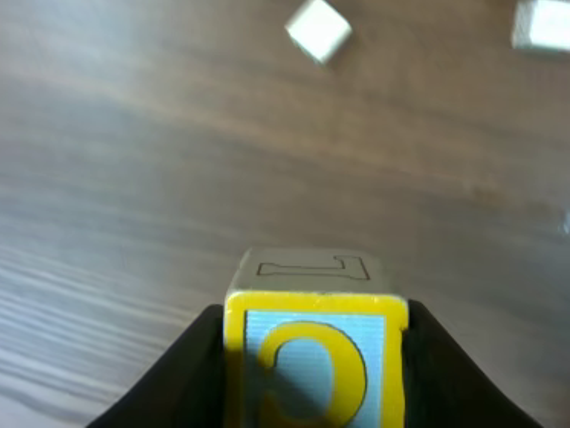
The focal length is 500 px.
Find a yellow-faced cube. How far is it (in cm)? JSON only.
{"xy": [315, 311], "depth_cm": 8.1}
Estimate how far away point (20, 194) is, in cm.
35.1
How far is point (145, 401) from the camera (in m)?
0.059
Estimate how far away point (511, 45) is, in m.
0.354
